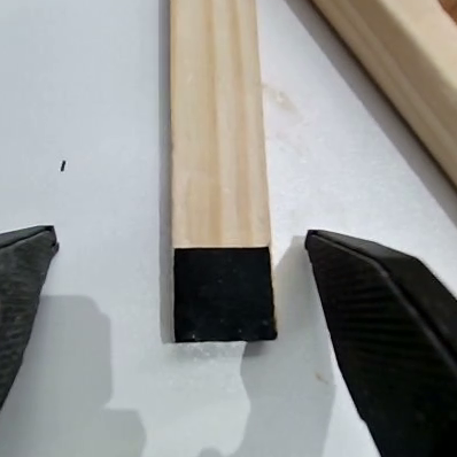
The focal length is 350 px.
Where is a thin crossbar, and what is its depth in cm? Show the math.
Location: (217, 117)
Opposite edges: (171, 143), (264, 141)
Span in pixels = √((264 − 171)² + (143 − 141)²) = 93 px
Physical span ≈ 2.7 cm
Depth = focal length × physical span ÷ span in pixels = 350 × 2.7 ÷ 93 = 10.2 cm
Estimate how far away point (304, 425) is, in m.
0.090
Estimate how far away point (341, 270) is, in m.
0.079
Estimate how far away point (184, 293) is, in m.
0.089
